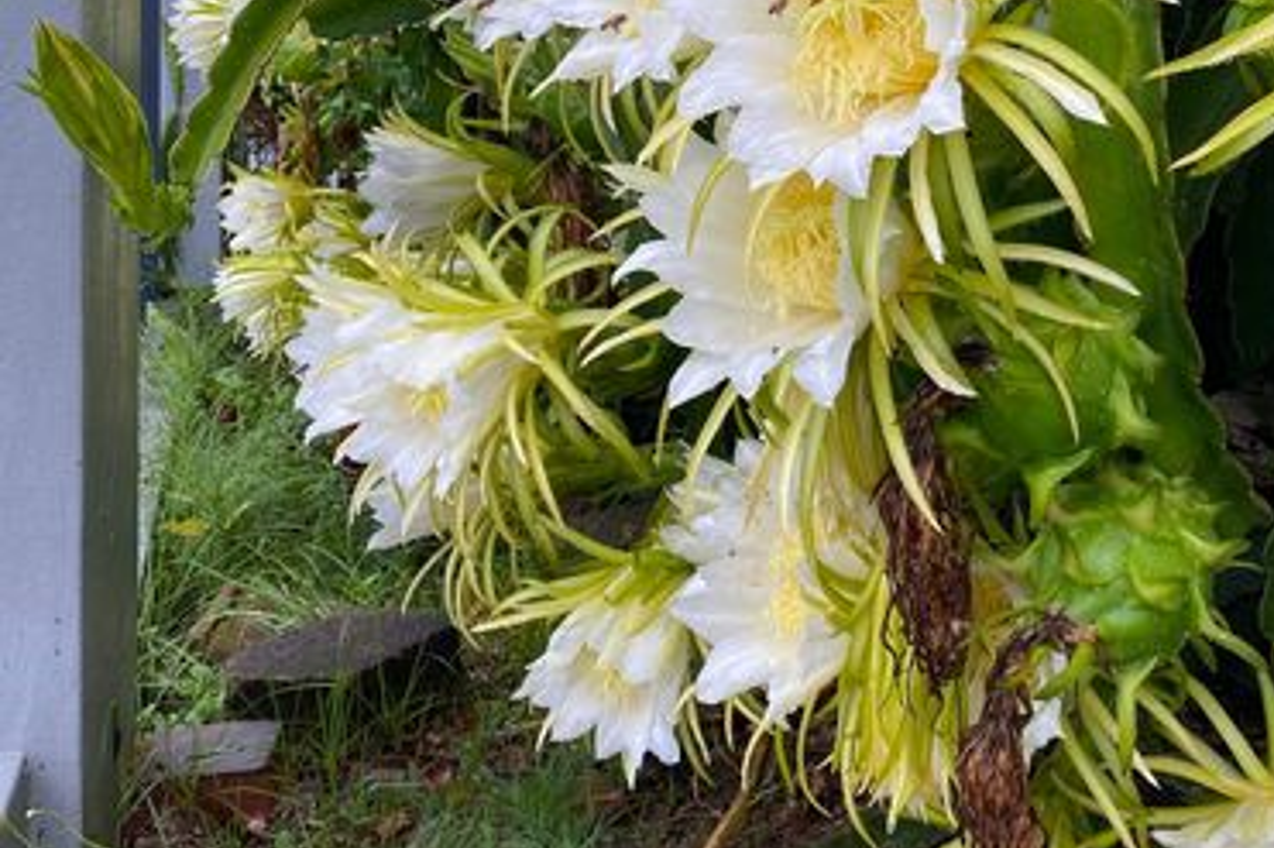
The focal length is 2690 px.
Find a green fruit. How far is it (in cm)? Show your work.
Position in the image: (1038, 406)
Opposite edges: (959, 472), (1134, 334)
Size in pixels = sqrt((1134 - 959)^2 + (472 - 334)^2) = 223 px
Real size ≈ 10.9 cm
Depth = focal length * real size / size in pixels = 2690 * 10.9 / 223 = 131.5 cm
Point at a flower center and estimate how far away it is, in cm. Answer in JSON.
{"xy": [856, 49], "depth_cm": 123.1}
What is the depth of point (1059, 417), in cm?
131.5
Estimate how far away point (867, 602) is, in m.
1.339
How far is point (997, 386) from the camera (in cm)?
131.4
